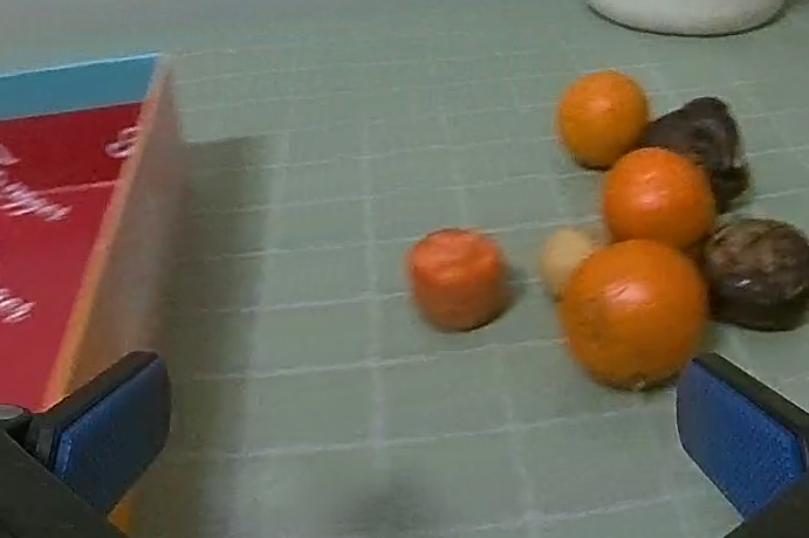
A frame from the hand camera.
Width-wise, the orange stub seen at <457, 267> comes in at 3.1 centimetres.
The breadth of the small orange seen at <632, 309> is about 4.1 centimetres.
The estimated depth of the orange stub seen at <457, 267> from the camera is 26.9 centimetres.
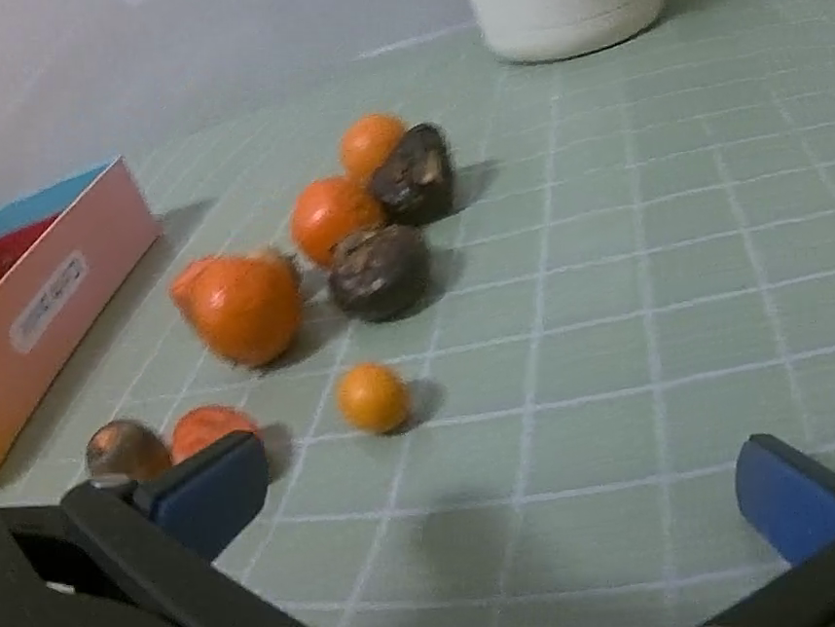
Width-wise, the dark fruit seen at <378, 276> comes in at 4.0 centimetres.
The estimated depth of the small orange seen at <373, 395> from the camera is 20.9 centimetres.
